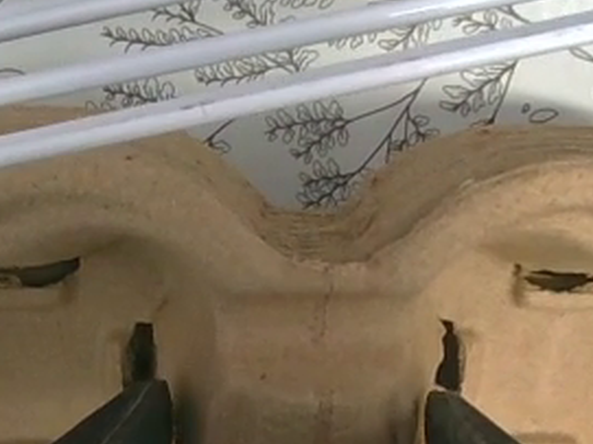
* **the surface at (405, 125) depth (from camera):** 203 mm
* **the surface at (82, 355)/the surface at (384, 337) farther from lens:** The surface at (82, 355)
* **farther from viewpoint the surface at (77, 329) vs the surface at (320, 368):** The surface at (77, 329)
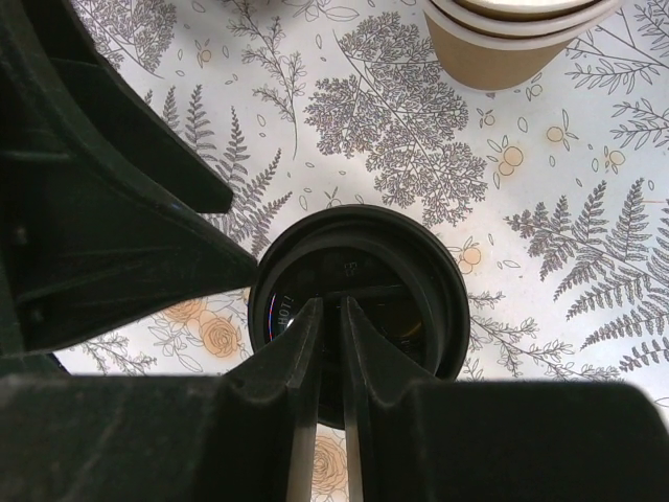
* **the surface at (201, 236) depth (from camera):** 134 mm
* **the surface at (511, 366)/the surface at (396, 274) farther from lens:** The surface at (511, 366)
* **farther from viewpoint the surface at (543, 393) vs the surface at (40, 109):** The surface at (40, 109)
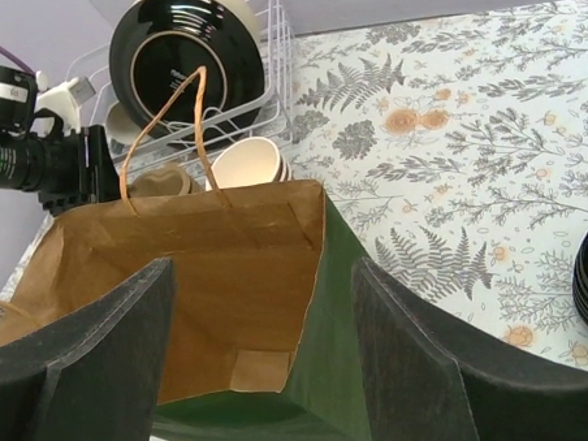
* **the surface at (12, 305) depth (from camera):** 324 mm
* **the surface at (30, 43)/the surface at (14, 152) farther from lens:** The surface at (30, 43)
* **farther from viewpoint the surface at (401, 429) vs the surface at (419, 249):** The surface at (419, 249)
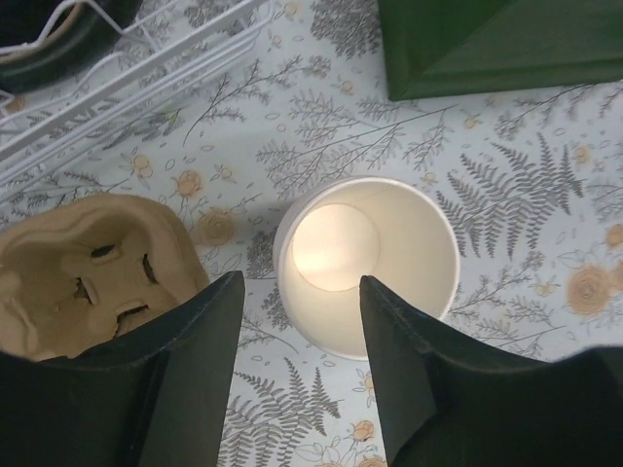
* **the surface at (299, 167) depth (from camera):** 302 mm
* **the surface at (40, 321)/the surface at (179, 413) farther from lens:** The surface at (40, 321)
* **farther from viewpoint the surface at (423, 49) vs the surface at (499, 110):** The surface at (499, 110)
